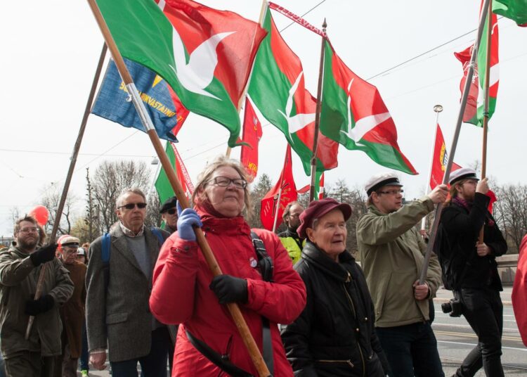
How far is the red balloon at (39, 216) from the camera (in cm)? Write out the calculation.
Edges: (32, 208), (47, 223)
Physical span ≈ 27.6 cm
Span in pixels = √((47 - 32)² + (223 - 208)²) = 21 px
Focal length ≈ 550 px
Depth = focal length × physical span / span in pixels = 550 × 27.6 / 21 = 722.9 cm
